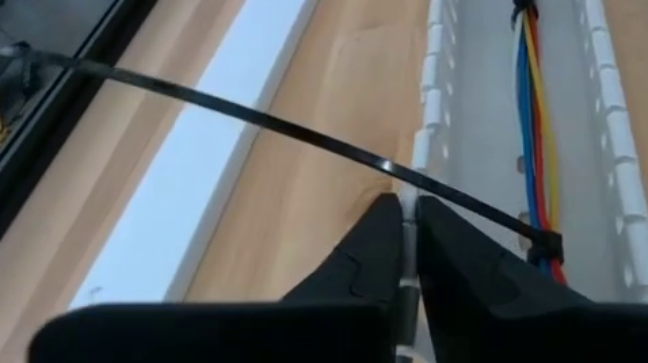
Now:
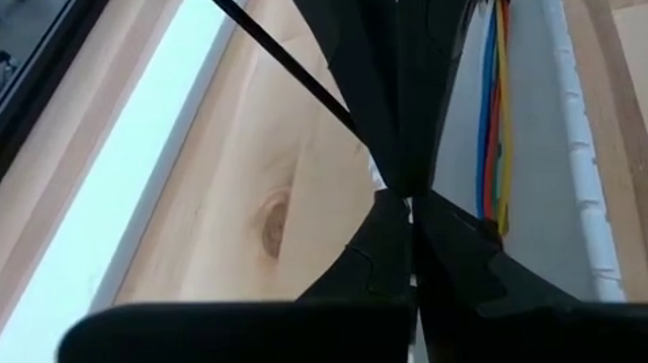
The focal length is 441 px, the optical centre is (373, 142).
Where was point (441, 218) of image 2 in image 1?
on the gripper
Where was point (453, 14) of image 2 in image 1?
moved
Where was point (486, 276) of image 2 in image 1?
on the gripper
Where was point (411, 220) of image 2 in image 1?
on the gripper
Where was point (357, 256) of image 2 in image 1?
on the gripper
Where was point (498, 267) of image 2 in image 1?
on the gripper
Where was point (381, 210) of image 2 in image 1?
on the gripper
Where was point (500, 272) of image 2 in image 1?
on the gripper
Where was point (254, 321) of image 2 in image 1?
on the gripper
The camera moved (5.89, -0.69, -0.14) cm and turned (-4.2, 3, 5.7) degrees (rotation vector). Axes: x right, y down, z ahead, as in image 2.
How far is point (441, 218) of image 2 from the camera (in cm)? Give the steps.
Match in image 1: it moves with the camera, so can't triangulate
Depth ≈ 9.0 cm
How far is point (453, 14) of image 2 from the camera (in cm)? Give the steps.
Match in image 1: it moved, so can't triangulate
Depth ≈ 8.5 cm
